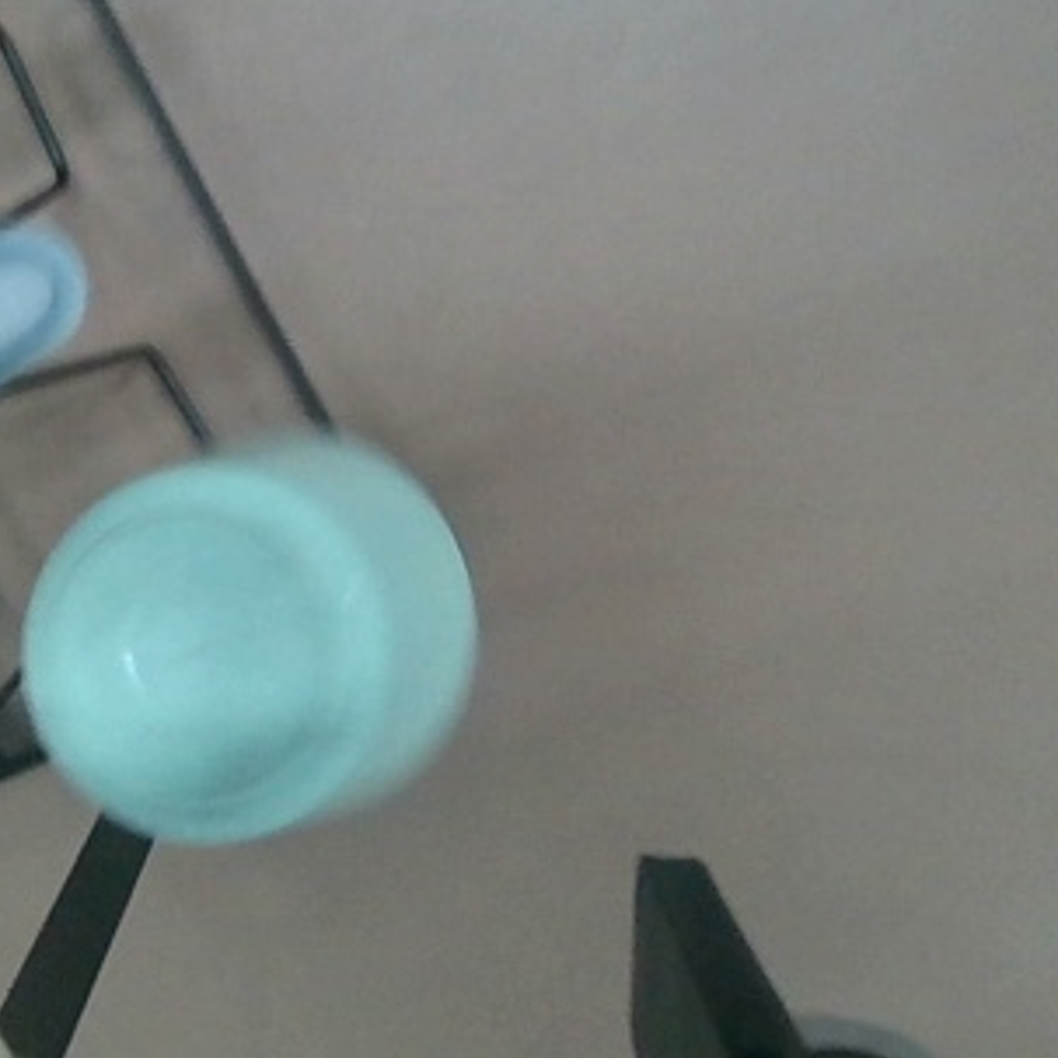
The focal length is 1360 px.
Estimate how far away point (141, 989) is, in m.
0.39
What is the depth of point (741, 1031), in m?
0.12
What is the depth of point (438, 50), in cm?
33.0
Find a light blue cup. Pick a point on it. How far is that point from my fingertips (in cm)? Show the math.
Where the fingertips would meet: at (248, 885), depth ≈ 16.4 cm
Light blue cup: at (253, 623), depth ≈ 22.5 cm
Ahead = object depth − fingertip depth = 22.5 − 16.4 = 6.1 cm
Right of the fingertips ≈ -0.3 cm
Down from the fingertips ≈ -2.1 cm
Total distance = √(ahead² + right² + down²) = √(6.1² + (-0.3)² + (-2.1)²) = 6.5 cm
